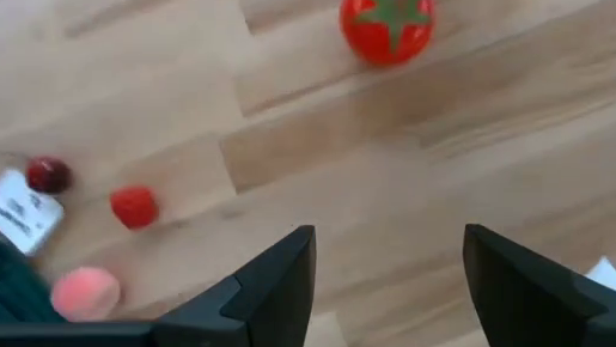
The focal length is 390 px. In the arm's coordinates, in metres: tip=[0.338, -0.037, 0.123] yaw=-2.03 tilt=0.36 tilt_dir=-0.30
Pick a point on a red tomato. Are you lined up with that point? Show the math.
Red tomato: pixel (385, 12)
Where the gripper would land: (388, 202)
Error right in the image ≈ -0.002 m
Error up in the image ≈ 0.102 m
Image right, in the arm's axes = (cos(yaw), sin(yaw)) = (cos(-2.03), sin(-2.03)) = (-0.443, -0.896)
Image up, in the arm's axes = (-sin(yaw), cos(yaw)) = (0.896, -0.443)
Move = error right × image right + error up × image up = -0.002 × (-0.443, -0.896) + 0.102 × (0.896, -0.443) = (0.092, -0.043) m
Goal = tip + move = (0.338, -0.037) + (0.092, -0.043) = (0.430, -0.080) m
Length of the move = √(0.092² + (-0.043)²) = 0.102 m
Lined up (within 0.02 m)? 0.102 ≥ 0.02, so no
